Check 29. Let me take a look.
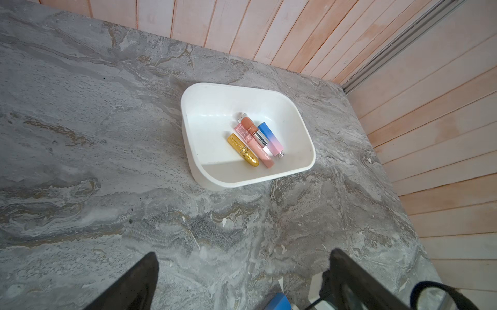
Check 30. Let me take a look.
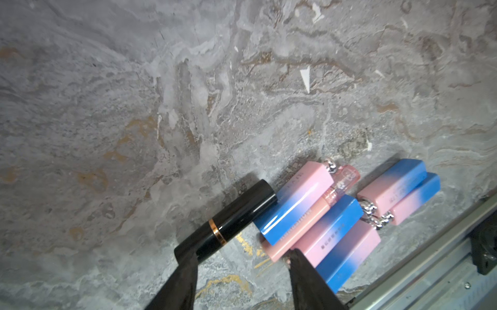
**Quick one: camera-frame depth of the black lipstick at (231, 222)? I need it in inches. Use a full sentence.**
From the lens, the black lipstick at (231, 222) is about 4.5in away.

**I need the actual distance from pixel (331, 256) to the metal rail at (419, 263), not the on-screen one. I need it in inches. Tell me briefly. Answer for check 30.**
From pixel (331, 256) to the metal rail at (419, 263) it is 6.3in.

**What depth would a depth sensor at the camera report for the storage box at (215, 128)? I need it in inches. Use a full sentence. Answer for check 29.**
The camera is separated from the storage box at (215, 128) by 13.0in.

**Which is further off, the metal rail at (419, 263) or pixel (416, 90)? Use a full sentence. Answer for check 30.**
Comparing the metal rail at (419, 263) with pixel (416, 90), the object at greater depth is the metal rail at (419, 263).

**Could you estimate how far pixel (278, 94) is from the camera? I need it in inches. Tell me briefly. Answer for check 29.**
Pixel (278, 94) appears at a camera distance of 14.0in.

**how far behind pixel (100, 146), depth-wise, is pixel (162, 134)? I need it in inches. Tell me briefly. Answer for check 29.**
With pixel (100, 146) set to zero depth, pixel (162, 134) sits at 1.8in.

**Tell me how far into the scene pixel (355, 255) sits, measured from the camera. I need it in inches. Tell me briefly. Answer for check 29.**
Looking through the camera, pixel (355, 255) is about 14.7in away.

